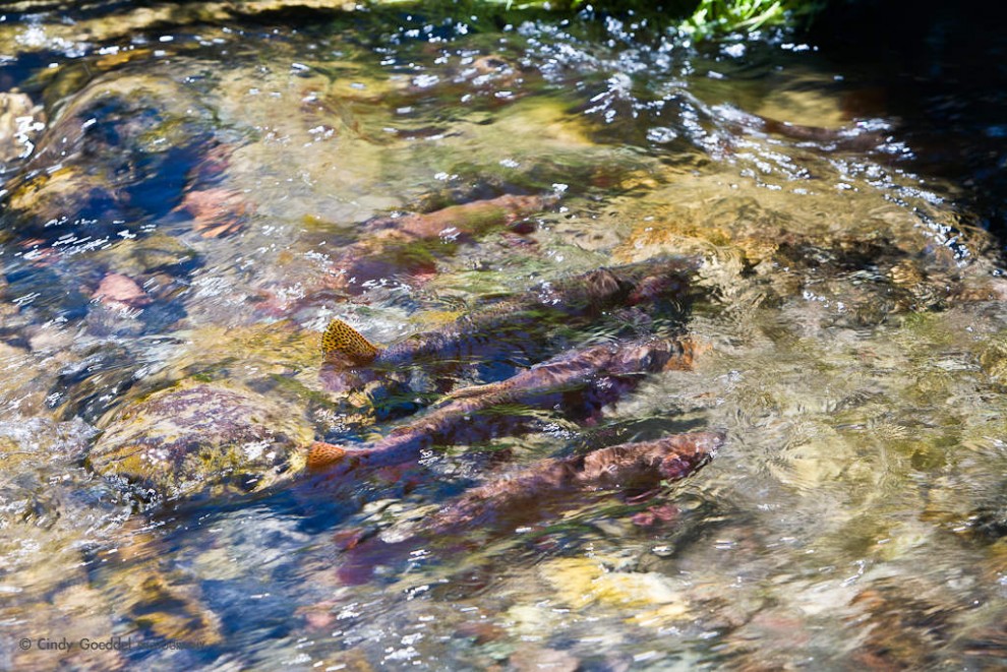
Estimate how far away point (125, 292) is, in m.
4.789
